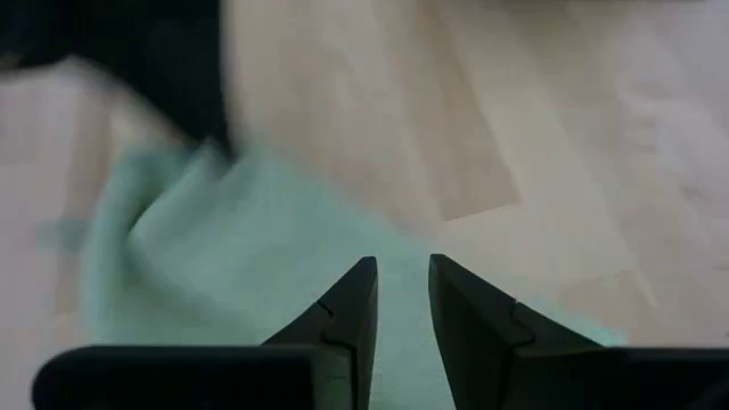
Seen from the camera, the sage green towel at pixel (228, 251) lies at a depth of 203 mm.
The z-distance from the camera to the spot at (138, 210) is 213 mm.
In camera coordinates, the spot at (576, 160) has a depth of 223 mm.
